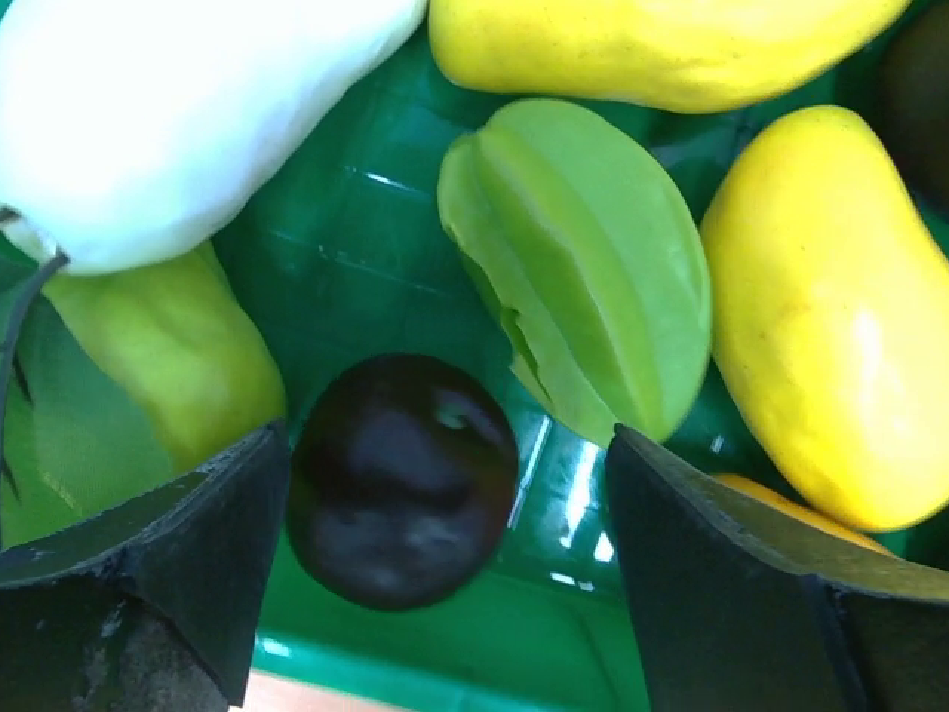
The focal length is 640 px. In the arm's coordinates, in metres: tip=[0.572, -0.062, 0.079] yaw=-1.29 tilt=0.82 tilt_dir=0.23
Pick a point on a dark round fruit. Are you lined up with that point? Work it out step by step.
Dark round fruit: at (401, 475)
Spot straight below the gripper: (449, 437)
Error right in the picture ≈ -0.010 m
Error up in the picture ≈ -0.005 m
Picture right, in the arm's axes = (cos(yaw), sin(yaw)) = (cos(-1.29), sin(-1.29)) = (0.277, -0.961)
Picture up, in the arm's axes = (-sin(yaw), cos(yaw)) = (0.961, 0.277)
Move = error right × picture right + error up × picture up = -0.010 × (0.277, -0.961) + (-0.005) × (0.961, 0.277) = (-0.008, 0.008) m
Goal = tip + move = (0.572, -0.062) + (-0.008, 0.008) = (0.564, -0.054) m
Distance to move = √((-0.008)² + 0.008²) = 0.011 m
Lined up (within 0.02 m)? 0.011 < 0.02, so yes
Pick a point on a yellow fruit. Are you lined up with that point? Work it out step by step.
Yellow fruit: at (838, 312)
Spot straight below the gripper: (449, 437)
Error right in the picture ≈ 0.093 m
Error up in the picture ≈ 0.030 m
Picture right, in the arm's axes = (cos(yaw), sin(yaw)) = (cos(-1.29), sin(-1.29)) = (0.277, -0.961)
Picture up, in the arm's axes = (-sin(yaw), cos(yaw)) = (0.961, 0.277)
Move = error right × picture right + error up × picture up = 0.093 × (0.277, -0.961) + 0.030 × (0.961, 0.277) = (0.055, -0.081) m
Goal = tip + move = (0.572, -0.062) + (0.055, -0.081) = (0.627, -0.143) m
Distance to move = √(0.055² + (-0.081)²) = 0.098 m
Lined up (within 0.02 m)? 0.098 ≥ 0.02, so no
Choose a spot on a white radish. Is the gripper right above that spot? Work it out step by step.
White radish: at (169, 104)
Spot straight below the gripper: (449, 437)
Error right in the picture ≈ -0.052 m
Error up in the picture ≈ 0.066 m
Picture right, in the arm's axes = (cos(yaw), sin(yaw)) = (cos(-1.29), sin(-1.29)) = (0.277, -0.961)
Picture up, in the arm's axes = (-sin(yaw), cos(yaw)) = (0.961, 0.277)
Move = error right × picture right + error up × picture up = -0.052 × (0.277, -0.961) + 0.066 × (0.961, 0.277) = (0.049, 0.068) m
Goal = tip + move = (0.572, -0.062) + (0.049, 0.068) = (0.621, 0.006) m
Distance to move = √(0.049² + 0.068²) = 0.084 m
Lined up (within 0.02 m)? 0.084 ≥ 0.02, so no
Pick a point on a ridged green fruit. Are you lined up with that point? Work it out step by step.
Ridged green fruit: at (580, 260)
Spot straight below the gripper: (449, 437)
Error right in the picture ≈ 0.028 m
Error up in the picture ≈ 0.041 m
Picture right, in the arm's axes = (cos(yaw), sin(yaw)) = (cos(-1.29), sin(-1.29)) = (0.277, -0.961)
Picture up, in the arm's axes = (-sin(yaw), cos(yaw)) = (0.961, 0.277)
Move = error right × picture right + error up × picture up = 0.028 × (0.277, -0.961) + 0.041 × (0.961, 0.277) = (0.047, -0.016) m
Goal = tip + move = (0.572, -0.062) + (0.047, -0.016) = (0.619, -0.078) m
Distance to move = √(0.047² + (-0.016)²) = 0.050 m
Lined up (within 0.02 m)? 0.050 ≥ 0.02, so no
